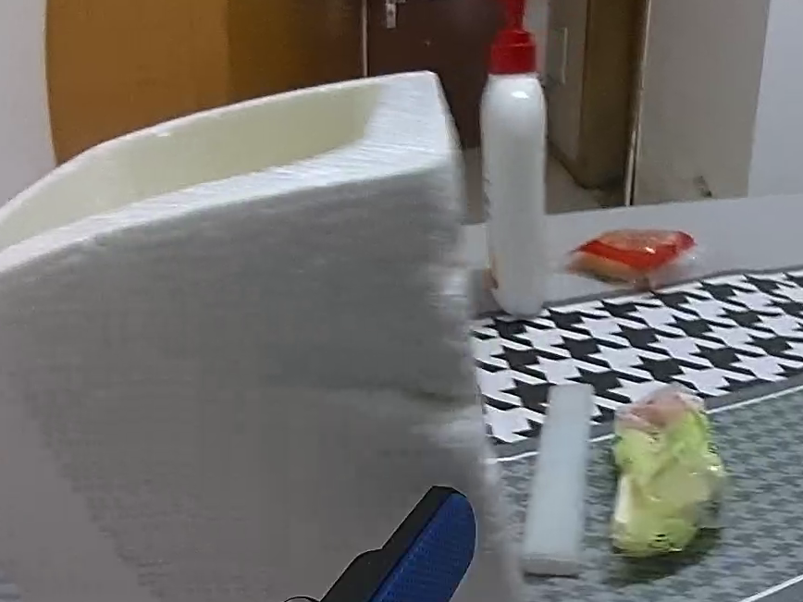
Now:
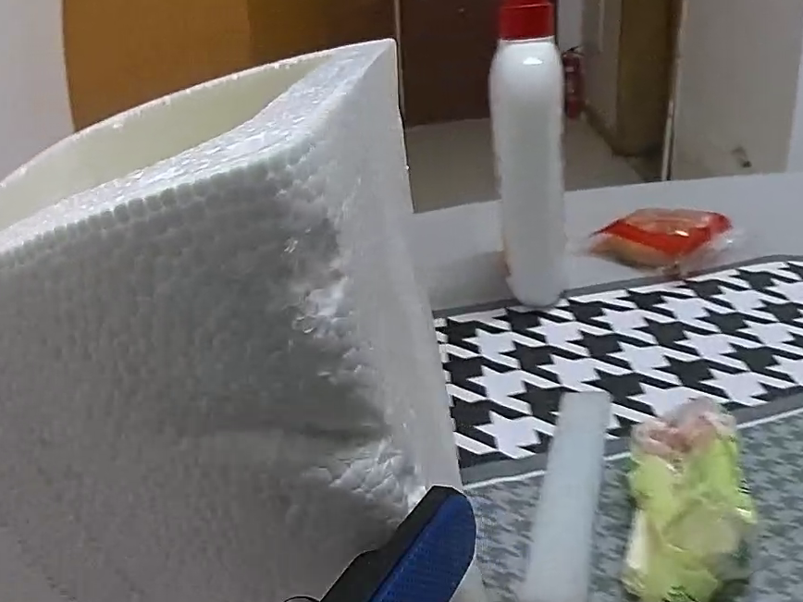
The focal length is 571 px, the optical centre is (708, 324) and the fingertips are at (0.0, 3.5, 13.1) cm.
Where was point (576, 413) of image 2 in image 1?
[563, 404]
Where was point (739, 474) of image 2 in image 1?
[708, 439]
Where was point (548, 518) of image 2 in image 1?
[542, 490]
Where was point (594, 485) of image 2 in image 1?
[582, 462]
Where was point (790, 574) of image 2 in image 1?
[756, 531]
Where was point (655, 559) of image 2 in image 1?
[639, 513]
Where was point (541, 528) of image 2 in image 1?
[536, 498]
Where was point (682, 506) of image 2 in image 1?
[661, 464]
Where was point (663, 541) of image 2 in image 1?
[646, 495]
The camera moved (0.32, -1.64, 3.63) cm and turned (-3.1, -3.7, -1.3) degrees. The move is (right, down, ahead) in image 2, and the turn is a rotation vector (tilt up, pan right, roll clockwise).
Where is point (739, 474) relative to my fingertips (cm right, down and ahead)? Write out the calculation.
Same point in image 1: (708, 439)
Lens distortion: small
Without the rotation = (708, 439) rotated by (3.1, 3.7, 1.3) degrees = (743, 408)
Parallax in y = 408 - 474 = -66 px
Pixels from centre = 408 - 324 = 84 px
Depth = (focal length · move down - pixels from centre · move ahead) / parallax = (571 · (-1.64) - 84 · 3.63) / (-66) = (-936.44 - 304.92) / (-66) = -1241.36 / (-66) = 18.8 cm
Right of the camera ≈ 1.0 cm
Down from the camera ≈ 5.1 cm
Offset = (right, down, depth) - fingertips = (1.0, 5.1, 18.8) - (0.0, 3.5, 13.1) = (1.0, 1.6, 5.7) cm
Between the fingers? no
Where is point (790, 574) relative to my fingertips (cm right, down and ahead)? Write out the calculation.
Same point in image 1: (756, 531)
Lens distortion: too large to triangulate
Depth ≈ 18.9 cm
Right of the camera ≈ 2.9 cm
Down from the camera ≈ 8.9 cm
Offset = (right, down, depth) - fingertips = (2.9, 8.9, 18.9) - (0.0, 3.5, 13.1) = (2.9, 5.4, 5.8) cm
Between the fingers? no
